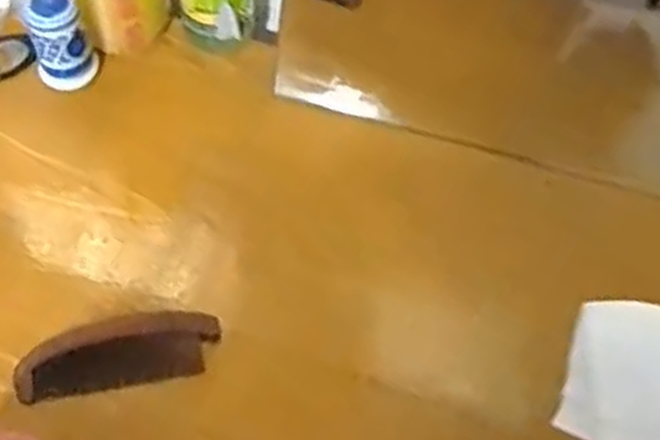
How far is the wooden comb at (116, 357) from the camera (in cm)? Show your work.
Endpoints: (13, 372), (222, 335)
Actual size ~ 15.7 cm
Size in the image = sqrt((222 - 13)**2 + (372 - 335)**2) = 212 px
Focal length ~ 860 px
Depth = focal length * actual size / size in the image = 860 * 15.7 / 212 = 63.7 cm
